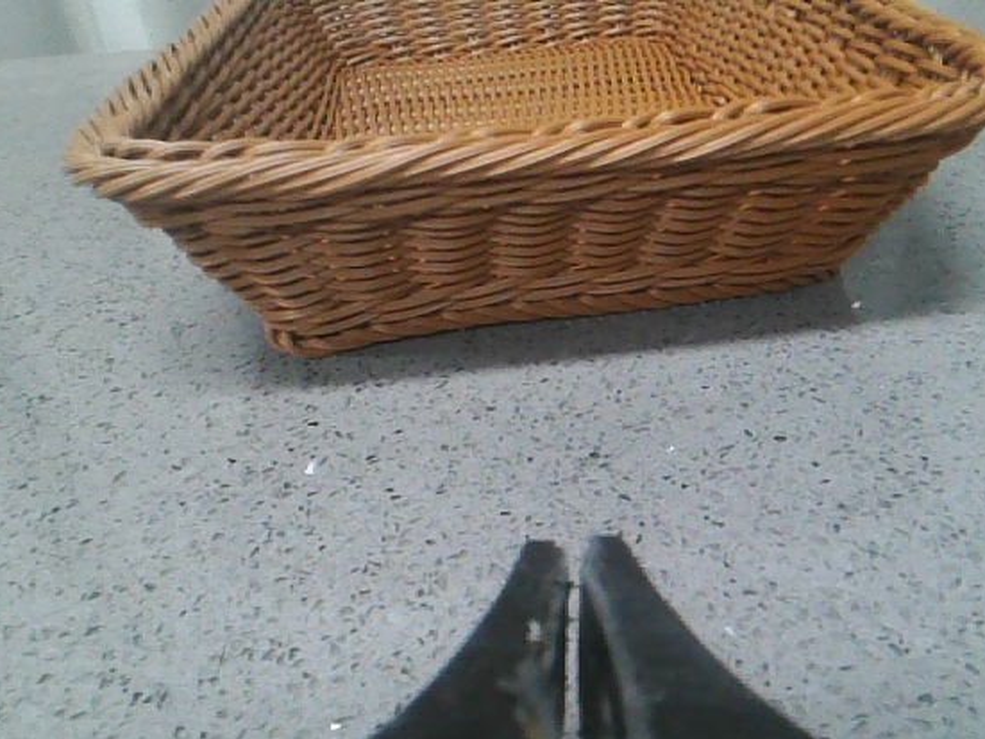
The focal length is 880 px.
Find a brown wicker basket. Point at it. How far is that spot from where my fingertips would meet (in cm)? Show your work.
Where the fingertips would meet: pixel (563, 644), depth ≈ 11.6 cm
Brown wicker basket: pixel (528, 215), depth ≈ 21.7 cm
Forward = object depth - fingertip depth = 21.7 - 11.6 = 10.1 cm
Right of the fingertips ≈ -0.9 cm
Down from the fingertips ≈ -7.7 cm
Total distance = √(forward² + right² + down²) = √(10.1² + (-0.9)² + (-7.7)²) = 12.7 cm
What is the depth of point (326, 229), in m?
0.211
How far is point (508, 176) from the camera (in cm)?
19.9
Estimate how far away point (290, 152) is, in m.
0.194
